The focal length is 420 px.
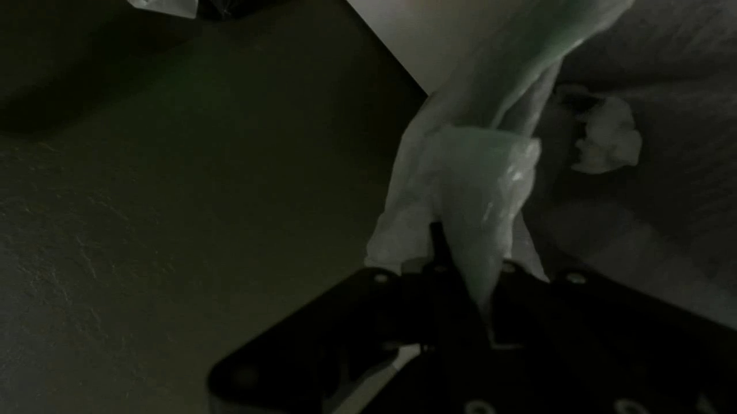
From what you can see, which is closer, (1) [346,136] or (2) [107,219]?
(2) [107,219]

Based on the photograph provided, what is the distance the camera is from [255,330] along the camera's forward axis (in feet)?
1.58

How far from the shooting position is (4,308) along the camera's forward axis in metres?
0.41

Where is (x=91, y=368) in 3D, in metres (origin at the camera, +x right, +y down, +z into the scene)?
(-0.287, 0.165, 0.434)

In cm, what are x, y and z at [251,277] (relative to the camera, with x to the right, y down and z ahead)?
(-13.7, 7.9, 48.3)

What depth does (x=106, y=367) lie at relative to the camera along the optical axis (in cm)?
43.8

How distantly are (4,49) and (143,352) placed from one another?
0.34 m

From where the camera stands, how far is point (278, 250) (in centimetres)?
49.3

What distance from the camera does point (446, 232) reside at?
143 mm

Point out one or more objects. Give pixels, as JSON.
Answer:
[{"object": "bag liner", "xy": [478, 190]}]

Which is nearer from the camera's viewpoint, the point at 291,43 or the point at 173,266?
the point at 173,266

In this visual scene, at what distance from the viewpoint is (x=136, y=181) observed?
0.45 m

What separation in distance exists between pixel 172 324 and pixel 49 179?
0.636ft

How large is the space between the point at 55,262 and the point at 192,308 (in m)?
0.14

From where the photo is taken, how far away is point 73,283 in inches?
16.98

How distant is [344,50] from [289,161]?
0.514 feet

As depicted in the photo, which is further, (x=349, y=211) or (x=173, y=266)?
(x=349, y=211)

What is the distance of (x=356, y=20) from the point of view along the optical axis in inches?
20.92
